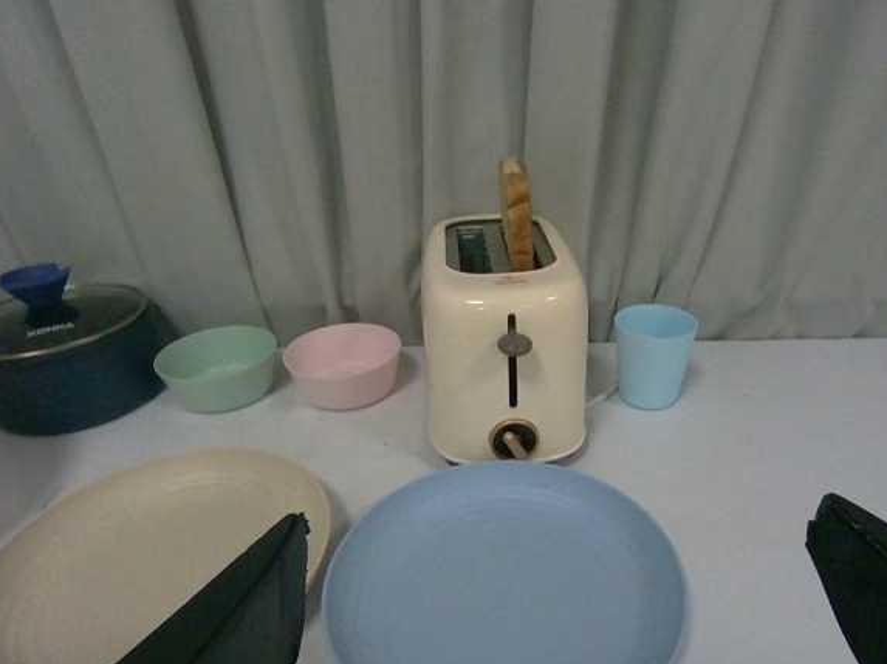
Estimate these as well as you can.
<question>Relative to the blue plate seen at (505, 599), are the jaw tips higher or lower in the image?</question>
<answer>In the image, the jaw tips appear higher than the blue plate seen at (505, 599).</answer>
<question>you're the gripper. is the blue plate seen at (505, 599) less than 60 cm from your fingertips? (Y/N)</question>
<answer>Y</answer>
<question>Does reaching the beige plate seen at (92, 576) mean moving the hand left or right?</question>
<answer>For the beige plate seen at (92, 576), it's left.</answer>
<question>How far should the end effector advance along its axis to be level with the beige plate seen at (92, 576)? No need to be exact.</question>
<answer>About 22 cm along the axis.</answer>
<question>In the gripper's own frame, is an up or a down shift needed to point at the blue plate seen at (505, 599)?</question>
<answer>Move down.</answer>
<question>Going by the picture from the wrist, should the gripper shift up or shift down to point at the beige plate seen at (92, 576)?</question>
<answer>Down, as the camera sees it.</answer>
